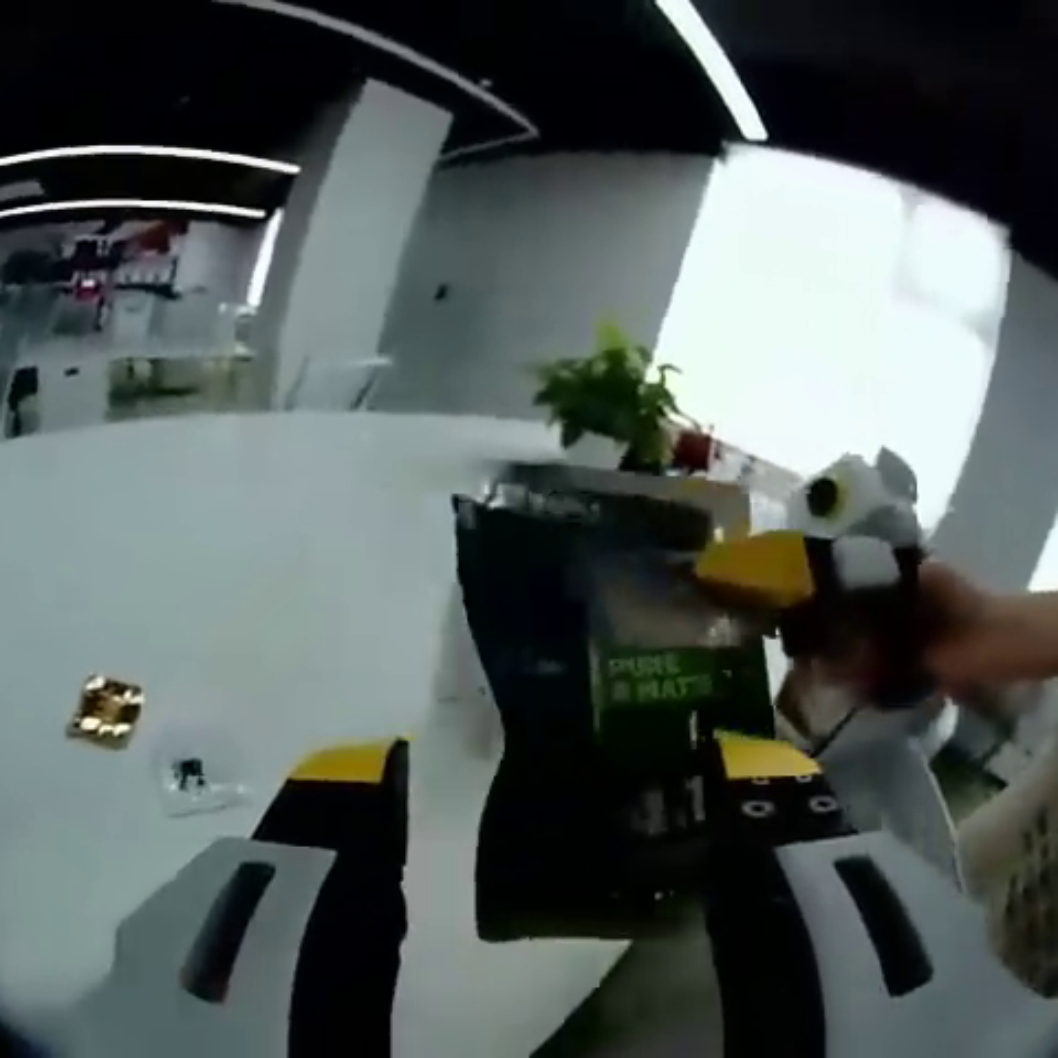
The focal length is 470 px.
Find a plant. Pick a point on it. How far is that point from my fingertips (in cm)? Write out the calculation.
Where the fingertips would meet: pixel (530, 722), depth ≈ 12.4 cm
Plant: pixel (613, 395), depth ≈ 102.6 cm
Ahead = object depth − fingertip depth = 102.6 − 12.4 = 90.2 cm
Right of the fingertips ≈ 17.3 cm
Down from the fingertips ≈ -38.6 cm
Straight-line distance = √(ahead² + right² + down²) = √(90.2² + 17.3² + (-38.6)²) = 99.6 cm
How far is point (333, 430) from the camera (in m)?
0.982
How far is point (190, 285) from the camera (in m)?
3.186
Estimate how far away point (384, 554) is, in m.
0.564
